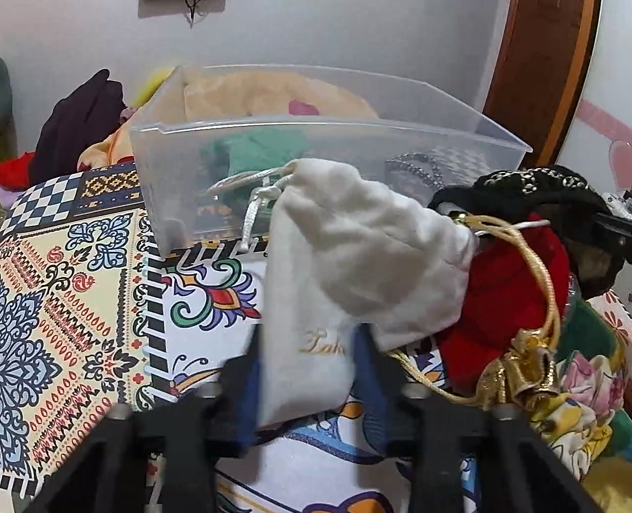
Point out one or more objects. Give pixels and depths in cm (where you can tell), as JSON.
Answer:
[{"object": "clear plastic bin", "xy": [263, 134]}, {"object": "black pouch", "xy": [532, 188], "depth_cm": 11.7}, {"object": "white velvet drawstring pouch", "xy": [362, 243], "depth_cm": 10.5}, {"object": "patterned cover", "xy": [45, 313]}]

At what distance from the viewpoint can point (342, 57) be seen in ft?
4.724

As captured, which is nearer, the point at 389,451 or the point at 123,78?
the point at 389,451

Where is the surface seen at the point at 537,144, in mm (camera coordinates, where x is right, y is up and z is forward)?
(1487, 746, 1545)

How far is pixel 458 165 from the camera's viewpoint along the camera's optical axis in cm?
17.3

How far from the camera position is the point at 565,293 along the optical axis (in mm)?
84

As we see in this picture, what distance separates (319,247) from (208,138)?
0.232 ft

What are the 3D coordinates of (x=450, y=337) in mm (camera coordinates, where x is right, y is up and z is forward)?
(61, -37, 125)

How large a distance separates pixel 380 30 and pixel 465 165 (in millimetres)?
1751

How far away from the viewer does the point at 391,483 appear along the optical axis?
0.298ft

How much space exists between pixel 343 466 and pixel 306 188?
104mm

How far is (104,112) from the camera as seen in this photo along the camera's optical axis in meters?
0.591

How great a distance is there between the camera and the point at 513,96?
162.7cm

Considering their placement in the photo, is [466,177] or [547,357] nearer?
[547,357]

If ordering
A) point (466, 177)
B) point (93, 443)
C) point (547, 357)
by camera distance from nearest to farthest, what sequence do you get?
point (93, 443) → point (547, 357) → point (466, 177)

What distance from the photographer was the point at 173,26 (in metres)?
1.003

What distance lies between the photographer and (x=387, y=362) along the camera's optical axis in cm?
9.3

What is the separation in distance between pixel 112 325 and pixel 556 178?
235mm
